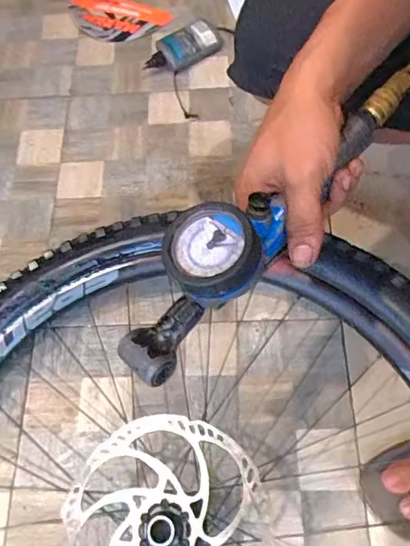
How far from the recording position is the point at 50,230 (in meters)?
0.721

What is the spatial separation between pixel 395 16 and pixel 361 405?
1.387 feet

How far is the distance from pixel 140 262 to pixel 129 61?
16.80 inches

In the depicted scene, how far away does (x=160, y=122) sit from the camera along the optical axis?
783 mm

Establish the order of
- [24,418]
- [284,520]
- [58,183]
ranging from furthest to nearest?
[58,183] > [24,418] > [284,520]

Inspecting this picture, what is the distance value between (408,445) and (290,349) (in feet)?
0.555

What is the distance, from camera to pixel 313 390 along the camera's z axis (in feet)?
1.971

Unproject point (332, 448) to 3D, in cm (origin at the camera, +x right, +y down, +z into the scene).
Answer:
(14.7, 20.3, 57.5)

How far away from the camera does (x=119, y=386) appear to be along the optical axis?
0.622 meters

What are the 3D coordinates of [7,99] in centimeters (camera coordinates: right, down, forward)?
(-33.0, -28.9, 82.6)

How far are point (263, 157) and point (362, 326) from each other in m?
0.258

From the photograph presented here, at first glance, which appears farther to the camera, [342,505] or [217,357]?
[217,357]

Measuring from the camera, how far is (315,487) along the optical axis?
560 millimetres

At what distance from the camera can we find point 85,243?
24.13 inches

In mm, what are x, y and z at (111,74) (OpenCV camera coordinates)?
(-158, -334, 833)

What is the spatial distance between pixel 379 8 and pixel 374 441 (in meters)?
0.450

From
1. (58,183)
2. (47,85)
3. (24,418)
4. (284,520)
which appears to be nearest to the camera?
(284,520)

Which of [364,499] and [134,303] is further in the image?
[134,303]

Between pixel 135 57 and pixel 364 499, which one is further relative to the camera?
pixel 135 57

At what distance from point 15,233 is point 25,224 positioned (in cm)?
1.9

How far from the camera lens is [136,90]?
2.658 feet

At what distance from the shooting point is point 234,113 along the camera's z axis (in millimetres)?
779

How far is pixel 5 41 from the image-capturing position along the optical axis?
2.915 ft
